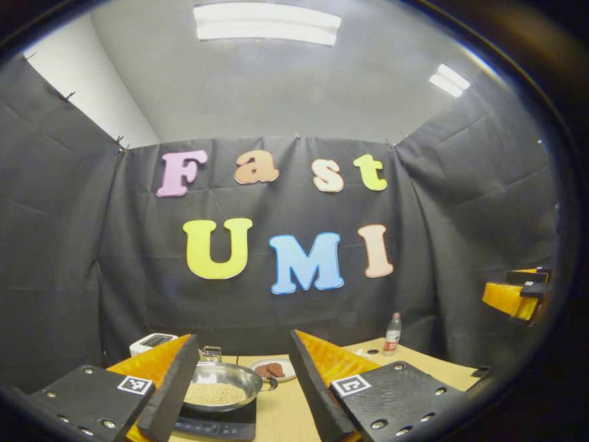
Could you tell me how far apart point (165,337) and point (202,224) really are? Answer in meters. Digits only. 0.663
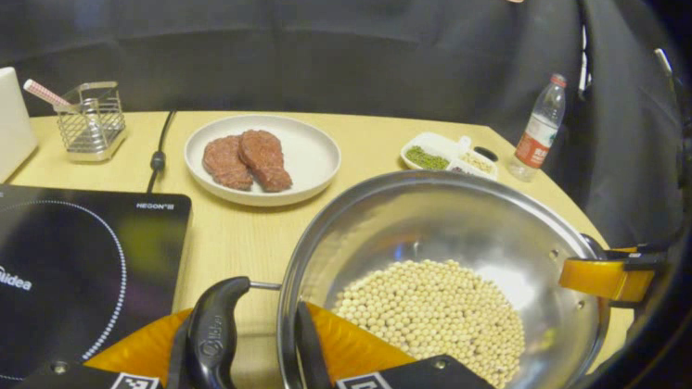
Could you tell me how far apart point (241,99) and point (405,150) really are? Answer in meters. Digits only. 0.346
